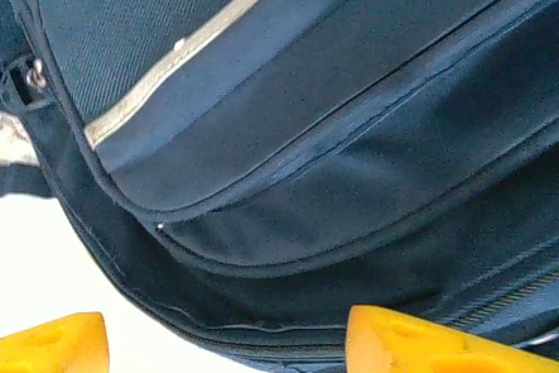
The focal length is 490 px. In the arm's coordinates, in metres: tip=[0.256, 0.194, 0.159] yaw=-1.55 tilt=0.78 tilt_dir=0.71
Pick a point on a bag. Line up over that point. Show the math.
Bag: at (312, 80)
Going straight down, the gripper lands at: (357, 281)
Offset right in the picture ≈ -0.003 m
Offset up in the picture ≈ 0.062 m
Picture right, in the arm's axes = (cos(yaw), sin(yaw)) = (cos(-1.55), sin(-1.55)) = (0.021, -1.000)
Picture up, in the arm's axes = (-sin(yaw), cos(yaw)) = (1.000, 0.021)
Move = offset right * picture right + offset up * picture up = -0.003 * (0.021, -1.000) + 0.062 * (1.000, 0.021) = (0.062, 0.004) m
New position = tip + move = (0.256, 0.194) + (0.062, 0.004) = (0.318, 0.198) m
Distance to move = sqrt(0.062^2 + 0.004^2) = 0.062 m
Already lined up (within 0.02 m)? 0.062 >= 0.02, so no
